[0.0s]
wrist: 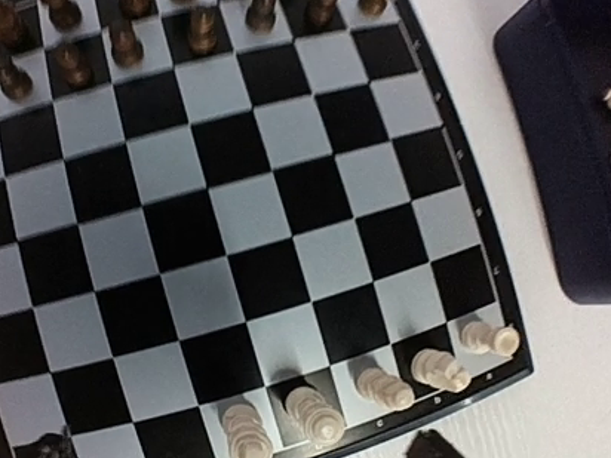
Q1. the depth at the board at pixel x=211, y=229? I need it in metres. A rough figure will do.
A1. Around 0.23 m

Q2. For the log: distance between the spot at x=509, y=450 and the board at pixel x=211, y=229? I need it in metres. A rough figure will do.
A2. Around 0.21 m

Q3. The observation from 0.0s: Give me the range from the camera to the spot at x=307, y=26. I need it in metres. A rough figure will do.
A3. Around 0.25 m

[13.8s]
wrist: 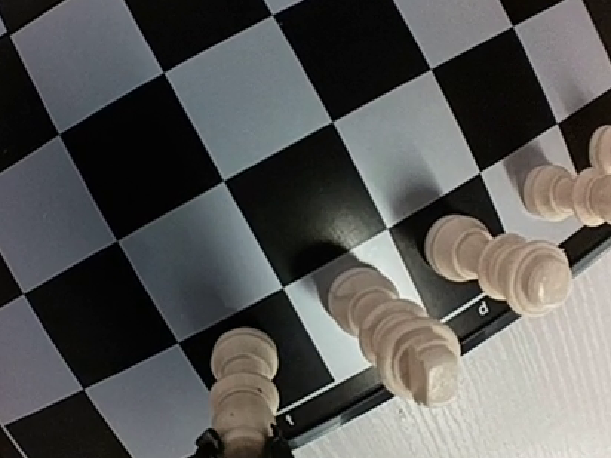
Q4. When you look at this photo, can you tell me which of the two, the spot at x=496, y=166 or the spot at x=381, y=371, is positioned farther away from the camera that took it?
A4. The spot at x=496, y=166

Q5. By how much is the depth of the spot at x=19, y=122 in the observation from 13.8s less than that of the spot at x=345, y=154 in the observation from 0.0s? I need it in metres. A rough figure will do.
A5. 0.13 m

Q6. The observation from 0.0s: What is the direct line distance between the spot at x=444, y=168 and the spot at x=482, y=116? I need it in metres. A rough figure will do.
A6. Around 0.05 m

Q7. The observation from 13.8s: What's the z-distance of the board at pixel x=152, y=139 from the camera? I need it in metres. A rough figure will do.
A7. Around 0.12 m

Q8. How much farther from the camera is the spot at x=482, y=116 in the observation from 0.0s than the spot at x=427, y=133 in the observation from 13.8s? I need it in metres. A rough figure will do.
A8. 0.15 m

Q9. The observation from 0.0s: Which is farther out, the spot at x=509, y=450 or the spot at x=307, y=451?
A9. The spot at x=509, y=450

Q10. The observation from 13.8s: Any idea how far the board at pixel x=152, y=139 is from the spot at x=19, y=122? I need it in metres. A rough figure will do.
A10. Around 0.04 m

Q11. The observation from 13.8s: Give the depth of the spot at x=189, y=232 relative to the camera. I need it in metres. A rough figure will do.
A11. Around 0.13 m

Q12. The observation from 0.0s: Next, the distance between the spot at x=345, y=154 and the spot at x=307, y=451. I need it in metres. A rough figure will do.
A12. Around 0.14 m

